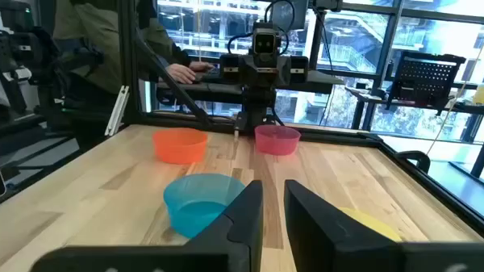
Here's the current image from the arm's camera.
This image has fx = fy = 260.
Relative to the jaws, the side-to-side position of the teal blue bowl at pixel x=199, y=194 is four inches left.
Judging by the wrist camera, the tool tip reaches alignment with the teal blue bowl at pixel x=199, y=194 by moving down.
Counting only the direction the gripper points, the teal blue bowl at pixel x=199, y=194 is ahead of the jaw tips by ten inches.
